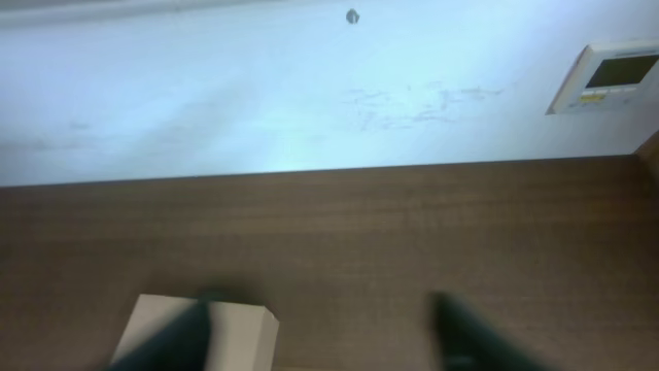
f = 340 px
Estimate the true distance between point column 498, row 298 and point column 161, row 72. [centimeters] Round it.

67 centimeters

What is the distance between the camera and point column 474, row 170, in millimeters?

695 millimeters

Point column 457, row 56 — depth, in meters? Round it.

0.51 meters

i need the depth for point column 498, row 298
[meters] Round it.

0.54 meters

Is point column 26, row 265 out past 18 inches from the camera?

Yes

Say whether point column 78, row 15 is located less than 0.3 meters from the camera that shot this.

No

